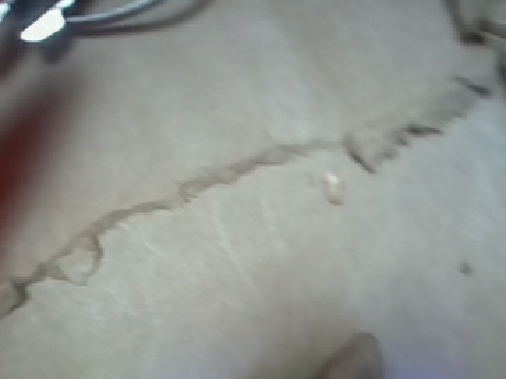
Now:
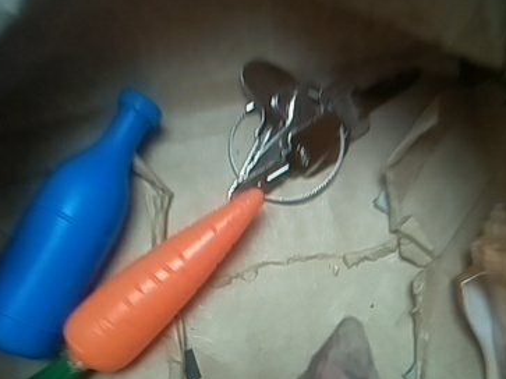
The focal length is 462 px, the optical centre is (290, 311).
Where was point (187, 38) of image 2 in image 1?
out of view
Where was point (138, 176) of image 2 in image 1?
out of view
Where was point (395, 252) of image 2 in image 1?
[495, 94]
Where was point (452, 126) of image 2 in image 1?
out of view
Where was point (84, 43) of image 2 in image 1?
out of view
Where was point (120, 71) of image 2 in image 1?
out of view
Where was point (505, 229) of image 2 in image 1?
out of view
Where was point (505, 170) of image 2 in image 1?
out of view
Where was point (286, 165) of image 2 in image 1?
out of view
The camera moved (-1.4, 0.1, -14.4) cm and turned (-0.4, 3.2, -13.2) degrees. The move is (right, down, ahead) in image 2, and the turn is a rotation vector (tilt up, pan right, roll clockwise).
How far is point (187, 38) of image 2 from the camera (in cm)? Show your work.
Same point in image 1: out of view, so can't triangulate
Depth by eye ≈ 18.5 cm
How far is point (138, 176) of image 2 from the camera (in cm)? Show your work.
Same point in image 1: out of view, so can't triangulate
Depth by eye ≈ 19.8 cm
